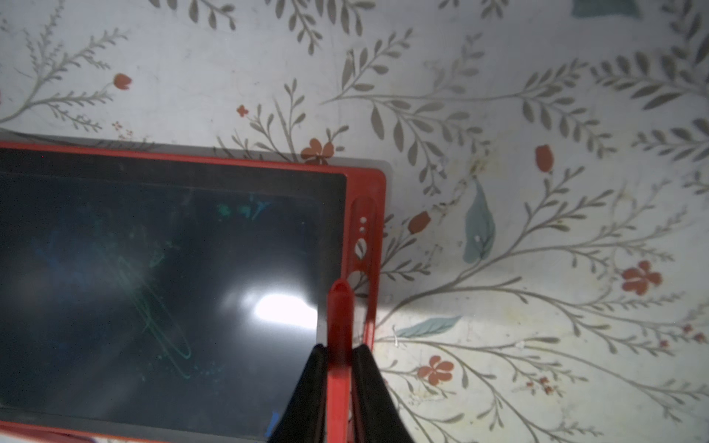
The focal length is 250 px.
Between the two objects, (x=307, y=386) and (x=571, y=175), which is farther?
(x=571, y=175)

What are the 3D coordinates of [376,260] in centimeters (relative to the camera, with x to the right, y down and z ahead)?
(1.4, 1.7, 10.5)

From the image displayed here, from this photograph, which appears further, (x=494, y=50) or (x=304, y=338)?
(x=304, y=338)

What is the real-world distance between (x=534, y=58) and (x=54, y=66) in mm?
179

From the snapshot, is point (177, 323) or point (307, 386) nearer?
point (307, 386)

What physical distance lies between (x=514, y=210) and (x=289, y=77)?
3.88 inches

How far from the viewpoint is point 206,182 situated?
100 millimetres

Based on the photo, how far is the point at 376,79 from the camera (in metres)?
0.090

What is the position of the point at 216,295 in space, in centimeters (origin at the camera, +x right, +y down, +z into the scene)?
(-5.7, 3.3, 11.2)

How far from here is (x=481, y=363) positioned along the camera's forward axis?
114mm

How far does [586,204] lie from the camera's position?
0.314 ft

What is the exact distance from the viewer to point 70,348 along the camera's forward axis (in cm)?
12.3

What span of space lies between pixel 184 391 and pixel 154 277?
0.058 m

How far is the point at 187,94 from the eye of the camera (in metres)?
0.095

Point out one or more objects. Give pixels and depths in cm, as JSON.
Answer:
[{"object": "worktop", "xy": [537, 192], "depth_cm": 9.6}, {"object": "slim red stylus", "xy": [339, 318], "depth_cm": 8.9}, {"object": "red-framed writing tablet", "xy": [367, 179], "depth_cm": 9.6}]

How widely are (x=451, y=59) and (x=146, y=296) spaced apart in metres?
0.156

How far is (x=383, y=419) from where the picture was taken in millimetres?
63

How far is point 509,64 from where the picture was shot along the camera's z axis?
0.087 meters
